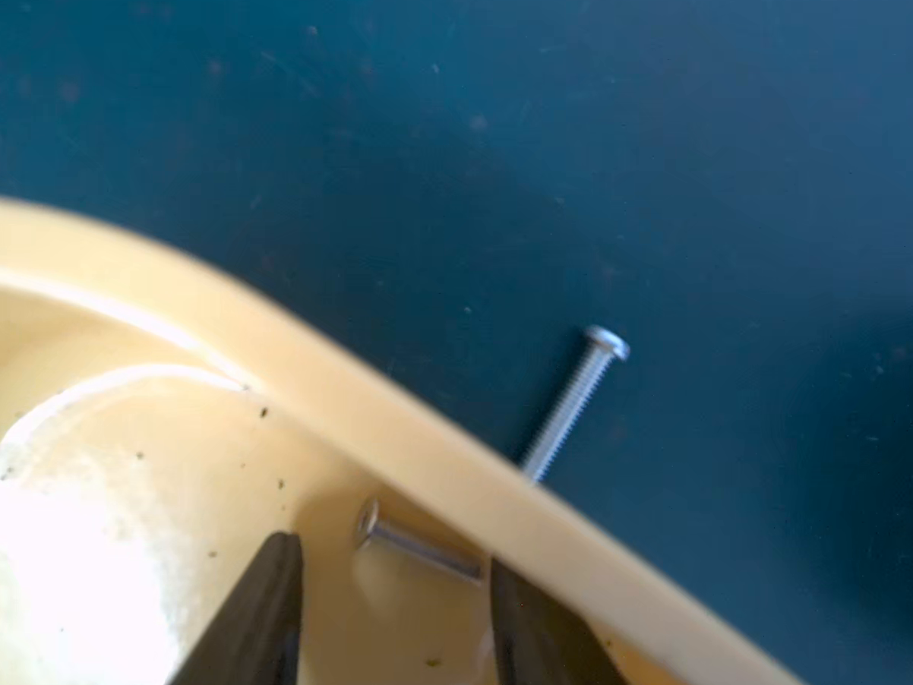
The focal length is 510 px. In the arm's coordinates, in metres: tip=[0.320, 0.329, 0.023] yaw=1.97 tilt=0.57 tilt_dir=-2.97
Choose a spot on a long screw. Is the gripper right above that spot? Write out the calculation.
Long screw: pixel (579, 399)
Where the gripper would land: (382, 556)
Error right in the picture ≈ 0.044 m
Error up in the picture ≈ 0.027 m
Picture right, in the arm's axes = (cos(yaw), sin(yaw)) = (cos(1.97), sin(1.97)) = (-0.389, 0.921)
Picture up, in the arm's axes = (-sin(yaw), cos(yaw)) = (-0.921, -0.389)
Move = error right × picture right + error up × picture up = 0.044 × (-0.389, 0.921) + 0.027 × (-0.921, -0.389) = (-0.042, 0.030) m
Goal = tip + move = (0.320, 0.329) + (-0.042, 0.030) = (0.278, 0.359) m
Distance to move = √((-0.042)² + 0.030²) = 0.052 m
Lined up (within 0.02 m)? 0.052 ≥ 0.02, so no
